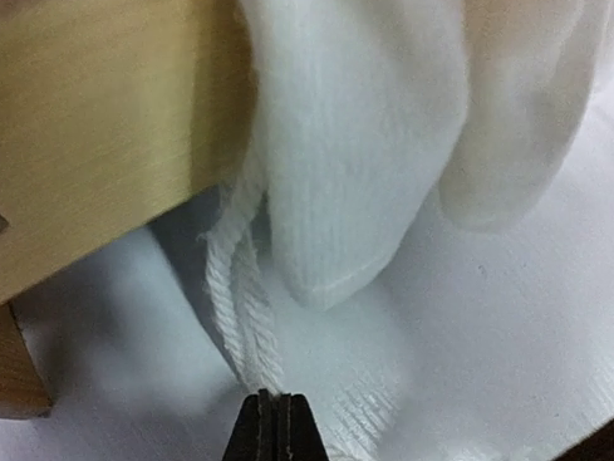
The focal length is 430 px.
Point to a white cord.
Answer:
(236, 290)

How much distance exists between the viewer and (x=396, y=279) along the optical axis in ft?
0.427

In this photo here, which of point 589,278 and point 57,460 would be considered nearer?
point 57,460

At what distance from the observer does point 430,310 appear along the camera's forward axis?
12.7cm

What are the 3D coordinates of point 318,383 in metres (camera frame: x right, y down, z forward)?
(0.003, 0.043, 0.114)

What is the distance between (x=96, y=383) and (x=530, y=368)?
0.433 ft

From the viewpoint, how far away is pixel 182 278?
0.403 ft

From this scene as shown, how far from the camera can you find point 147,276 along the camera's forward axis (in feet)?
0.399

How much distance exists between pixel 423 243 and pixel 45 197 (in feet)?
0.370

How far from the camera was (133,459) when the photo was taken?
99mm

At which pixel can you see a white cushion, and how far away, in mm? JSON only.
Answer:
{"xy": [393, 89], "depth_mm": 51}

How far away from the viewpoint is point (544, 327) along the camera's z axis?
128mm

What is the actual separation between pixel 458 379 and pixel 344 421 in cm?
3.7

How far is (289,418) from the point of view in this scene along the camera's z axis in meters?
0.084

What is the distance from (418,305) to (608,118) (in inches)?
5.96

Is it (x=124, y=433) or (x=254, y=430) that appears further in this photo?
(x=124, y=433)

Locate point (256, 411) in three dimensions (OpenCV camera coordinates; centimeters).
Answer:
(-1.0, 3.9, 8.6)

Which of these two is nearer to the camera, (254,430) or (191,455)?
(254,430)

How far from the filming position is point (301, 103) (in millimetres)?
48
